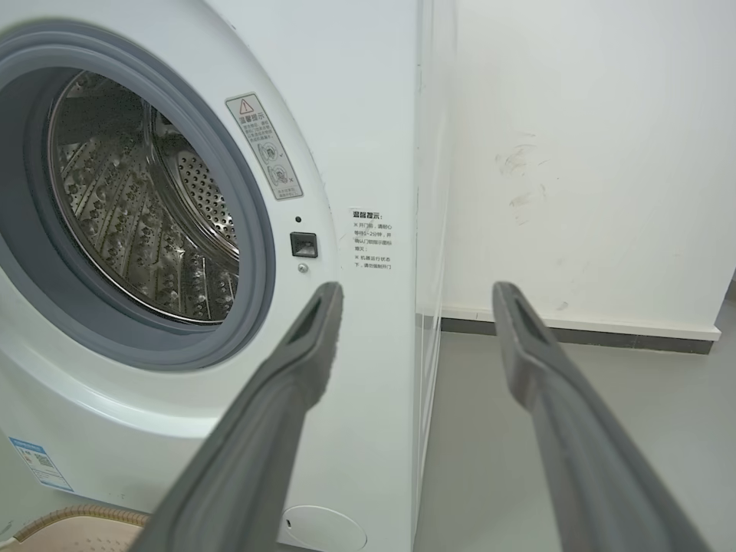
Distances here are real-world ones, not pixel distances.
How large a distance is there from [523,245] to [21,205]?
874 millimetres

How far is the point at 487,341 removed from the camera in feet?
3.221

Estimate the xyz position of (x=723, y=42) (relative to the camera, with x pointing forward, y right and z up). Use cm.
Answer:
(61.2, 66.8, 44.3)

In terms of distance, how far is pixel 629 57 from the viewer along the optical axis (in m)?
0.668

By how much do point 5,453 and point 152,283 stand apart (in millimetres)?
434

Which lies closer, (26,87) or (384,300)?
(384,300)

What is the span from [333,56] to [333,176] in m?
0.078

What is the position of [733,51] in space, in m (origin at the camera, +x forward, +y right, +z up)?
(0.614, 0.691, 0.429)

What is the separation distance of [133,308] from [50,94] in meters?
0.263

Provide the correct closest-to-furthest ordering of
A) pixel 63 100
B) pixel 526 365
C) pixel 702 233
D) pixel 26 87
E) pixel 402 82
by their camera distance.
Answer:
pixel 526 365 → pixel 402 82 → pixel 26 87 → pixel 63 100 → pixel 702 233

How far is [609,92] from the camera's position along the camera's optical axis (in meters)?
0.703

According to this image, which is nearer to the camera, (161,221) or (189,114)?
(189,114)

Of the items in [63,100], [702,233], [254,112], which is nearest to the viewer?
[254,112]

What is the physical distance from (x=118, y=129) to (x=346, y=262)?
0.578 metres

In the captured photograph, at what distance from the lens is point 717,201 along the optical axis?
2.382 ft

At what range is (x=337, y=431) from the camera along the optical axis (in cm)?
40.9

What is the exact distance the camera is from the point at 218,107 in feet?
0.999

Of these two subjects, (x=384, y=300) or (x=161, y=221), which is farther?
(x=161, y=221)

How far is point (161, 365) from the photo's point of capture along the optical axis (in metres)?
0.457

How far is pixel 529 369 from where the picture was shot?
84mm

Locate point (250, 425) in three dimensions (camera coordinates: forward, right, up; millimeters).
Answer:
(72, -21, -27)

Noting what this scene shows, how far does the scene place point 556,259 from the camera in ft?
2.858

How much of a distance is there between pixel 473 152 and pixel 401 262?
24.52 inches
